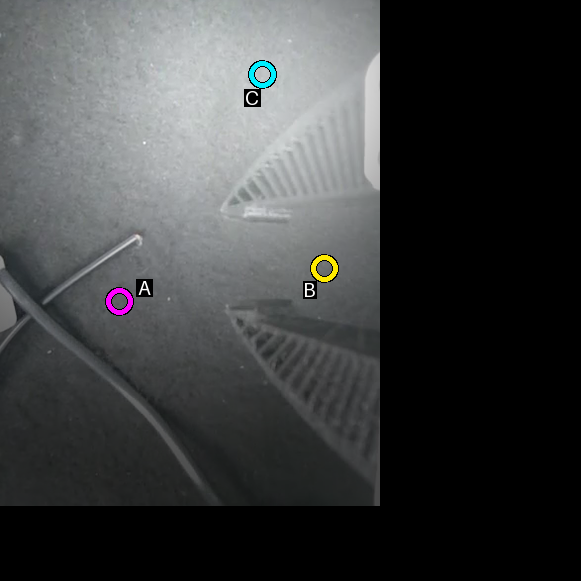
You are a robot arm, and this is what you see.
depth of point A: 173 mm.
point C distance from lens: 160 mm.
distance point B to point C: 72 mm.
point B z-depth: 163 mm.
